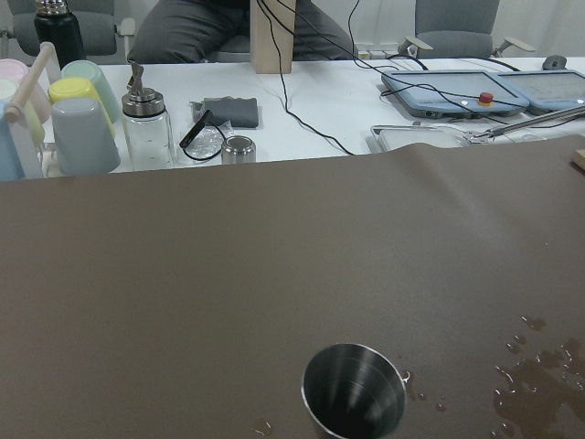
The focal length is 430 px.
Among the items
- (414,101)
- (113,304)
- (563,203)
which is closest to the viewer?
(113,304)

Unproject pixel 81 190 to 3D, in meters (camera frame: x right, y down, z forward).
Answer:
(-0.201, -0.030, 0.405)

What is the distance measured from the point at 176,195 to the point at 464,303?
12.31 inches

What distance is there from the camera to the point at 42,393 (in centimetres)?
30.9

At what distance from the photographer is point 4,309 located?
0.333m

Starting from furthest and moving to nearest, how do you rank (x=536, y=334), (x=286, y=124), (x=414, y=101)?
1. (x=414, y=101)
2. (x=286, y=124)
3. (x=536, y=334)

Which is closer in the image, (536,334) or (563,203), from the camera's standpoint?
(536,334)

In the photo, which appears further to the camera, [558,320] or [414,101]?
[414,101]

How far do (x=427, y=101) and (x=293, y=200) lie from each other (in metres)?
0.474

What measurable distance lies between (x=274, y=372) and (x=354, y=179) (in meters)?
0.238

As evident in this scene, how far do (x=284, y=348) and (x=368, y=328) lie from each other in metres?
0.083

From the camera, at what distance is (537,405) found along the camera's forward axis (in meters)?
0.393

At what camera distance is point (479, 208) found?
512mm

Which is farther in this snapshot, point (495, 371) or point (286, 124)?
point (286, 124)

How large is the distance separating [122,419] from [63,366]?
6.1cm

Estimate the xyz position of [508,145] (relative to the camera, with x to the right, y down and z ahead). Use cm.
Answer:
(30.0, -10.6, 59.1)

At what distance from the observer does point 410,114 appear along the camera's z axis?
0.780 meters

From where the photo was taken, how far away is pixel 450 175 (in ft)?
1.746

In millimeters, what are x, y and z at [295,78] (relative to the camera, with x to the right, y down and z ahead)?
(6, -298, 881)

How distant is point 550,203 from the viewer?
54.6cm

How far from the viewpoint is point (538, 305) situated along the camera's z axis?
17.93 inches

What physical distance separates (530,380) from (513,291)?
0.094 m

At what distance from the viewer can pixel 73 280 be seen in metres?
0.358
